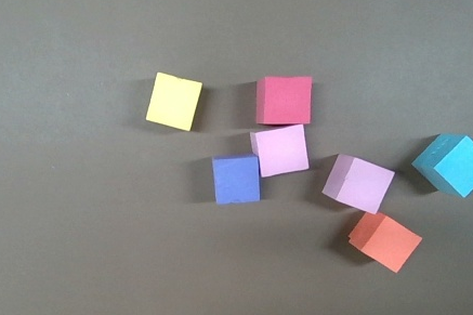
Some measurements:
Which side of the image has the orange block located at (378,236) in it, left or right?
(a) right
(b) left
(a) right
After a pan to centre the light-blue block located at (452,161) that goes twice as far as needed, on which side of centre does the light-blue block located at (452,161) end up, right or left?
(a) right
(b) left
(b) left
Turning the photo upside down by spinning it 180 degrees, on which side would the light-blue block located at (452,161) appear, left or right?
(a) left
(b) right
(a) left
